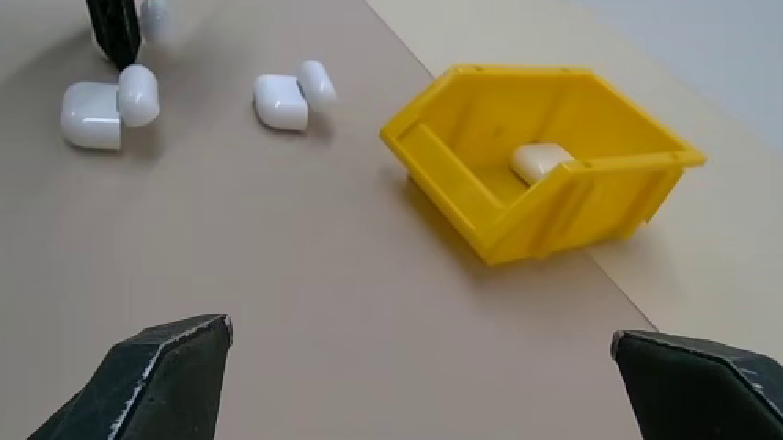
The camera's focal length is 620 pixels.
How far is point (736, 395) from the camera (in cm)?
7.0
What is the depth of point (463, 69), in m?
0.389
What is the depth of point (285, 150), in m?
0.389
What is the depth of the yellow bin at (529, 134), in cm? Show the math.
True size ≈ 15.5 cm
Edges: (471, 66), (619, 238)
Size in pixels = √((619 - 471)² + (238 - 66)²) = 227 px
Depth = focal length × true size / size in pixels = 620 × 15.5 / 227 = 42.3 cm
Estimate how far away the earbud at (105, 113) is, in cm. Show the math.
True size ≈ 5.2 cm
Edges: (62, 128), (158, 97)
Size in pixels = √((158 - 62)² + (128 - 97)²) = 101 px
Depth = focal length × true size / size in pixels = 620 × 5.2 / 101 = 31.9 cm
